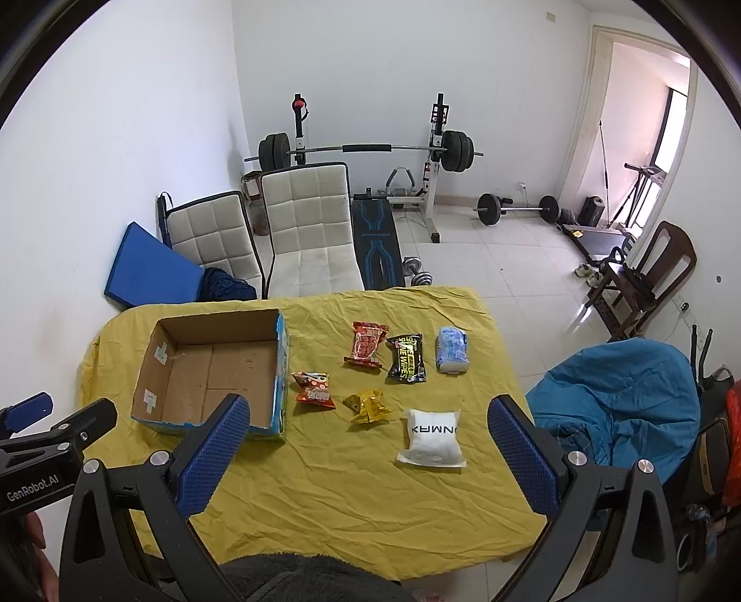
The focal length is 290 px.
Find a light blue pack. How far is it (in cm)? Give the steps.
Position in the image: (452, 350)
Edges: (436, 350), (467, 350)
Span in pixels = 467 - 436 = 31 px
Physical span ≈ 6.9 cm
Distance from the camera = focal length * physical span / span in pixels = 290 * 6.9 / 31 = 64.5 cm
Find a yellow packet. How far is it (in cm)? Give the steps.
Position in the image: (368, 405)
Edges: (362, 391), (372, 423)
Span in pixels = sqrt((372 - 362)^2 + (423 - 391)^2) = 34 px
Physical span ≈ 6.4 cm
Distance from the camera = focal length * physical span / span in pixels = 290 * 6.4 / 34 = 54.6 cm
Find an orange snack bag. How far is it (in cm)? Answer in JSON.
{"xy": [315, 389], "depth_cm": 53.1}
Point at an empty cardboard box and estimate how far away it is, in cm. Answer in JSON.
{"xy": [213, 375], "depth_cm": 57.7}
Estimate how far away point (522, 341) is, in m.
1.508
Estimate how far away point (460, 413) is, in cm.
50.5
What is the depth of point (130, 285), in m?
0.714
